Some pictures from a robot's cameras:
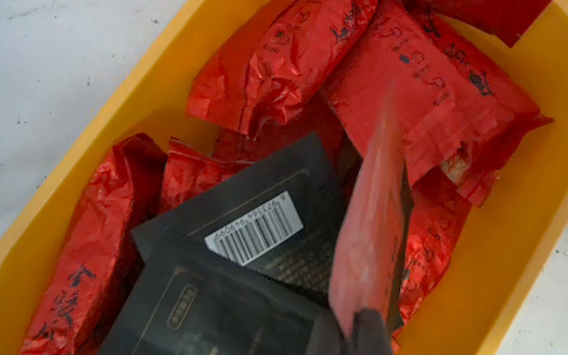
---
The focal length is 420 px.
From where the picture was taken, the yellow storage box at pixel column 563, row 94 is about 6.4 inches away.
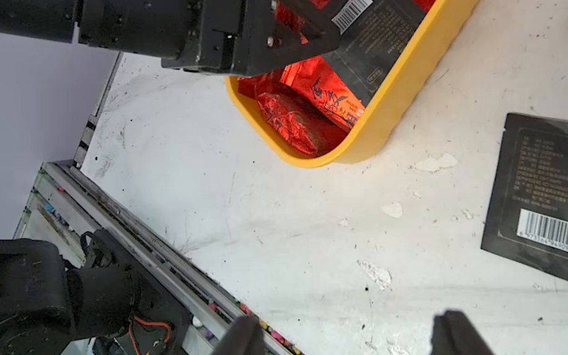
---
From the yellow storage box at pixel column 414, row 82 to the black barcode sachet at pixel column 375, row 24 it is 2.0 inches.
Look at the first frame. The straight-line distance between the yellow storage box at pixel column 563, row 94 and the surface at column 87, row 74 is 9.3 inches.
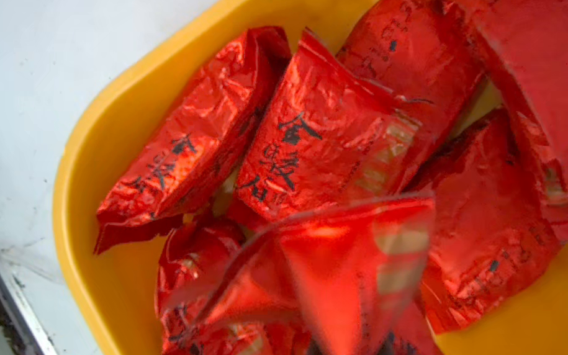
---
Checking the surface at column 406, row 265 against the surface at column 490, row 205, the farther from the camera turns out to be the surface at column 490, row 205.
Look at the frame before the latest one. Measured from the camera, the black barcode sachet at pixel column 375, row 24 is 11.8 inches away.
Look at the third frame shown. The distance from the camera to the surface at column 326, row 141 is 6.0 inches.
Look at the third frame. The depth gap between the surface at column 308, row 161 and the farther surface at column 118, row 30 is 2.1 inches.
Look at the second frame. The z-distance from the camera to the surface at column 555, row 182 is 9.6 inches.
